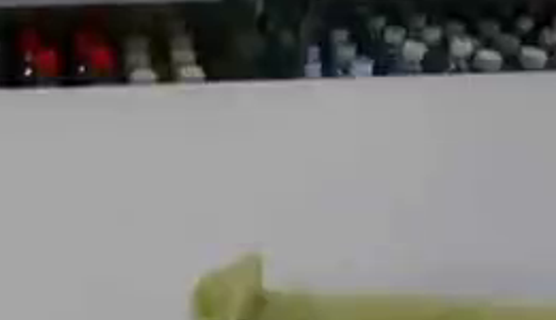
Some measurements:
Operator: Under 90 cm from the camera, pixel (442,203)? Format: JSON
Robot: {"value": true}
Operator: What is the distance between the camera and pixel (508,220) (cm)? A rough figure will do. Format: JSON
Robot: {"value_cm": 38}
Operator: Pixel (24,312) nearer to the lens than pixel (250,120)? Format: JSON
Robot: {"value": true}
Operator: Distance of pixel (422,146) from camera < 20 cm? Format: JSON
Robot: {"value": false}
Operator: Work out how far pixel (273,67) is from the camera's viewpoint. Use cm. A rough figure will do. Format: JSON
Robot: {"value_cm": 95}
